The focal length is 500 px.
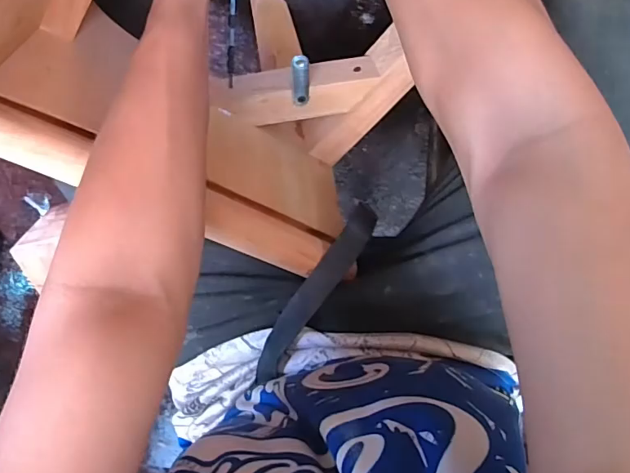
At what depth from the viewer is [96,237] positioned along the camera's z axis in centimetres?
24.2

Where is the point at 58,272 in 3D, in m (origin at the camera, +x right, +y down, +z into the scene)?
(-0.131, 0.019, 0.234)

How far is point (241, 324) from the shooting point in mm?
453

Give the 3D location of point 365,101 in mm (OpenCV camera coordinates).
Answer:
(53, -127, 471)

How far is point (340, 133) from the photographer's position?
502 millimetres

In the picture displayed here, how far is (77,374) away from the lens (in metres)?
0.201

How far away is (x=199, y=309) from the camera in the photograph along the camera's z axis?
1.502 feet

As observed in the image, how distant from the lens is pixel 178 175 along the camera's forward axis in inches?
10.55

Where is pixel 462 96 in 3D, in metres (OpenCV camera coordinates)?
(0.070, -0.061, 0.216)

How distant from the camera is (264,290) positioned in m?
0.445

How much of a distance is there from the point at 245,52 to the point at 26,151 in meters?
0.659

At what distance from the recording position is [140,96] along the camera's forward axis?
27.6 cm

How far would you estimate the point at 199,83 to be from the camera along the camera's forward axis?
31.0 centimetres
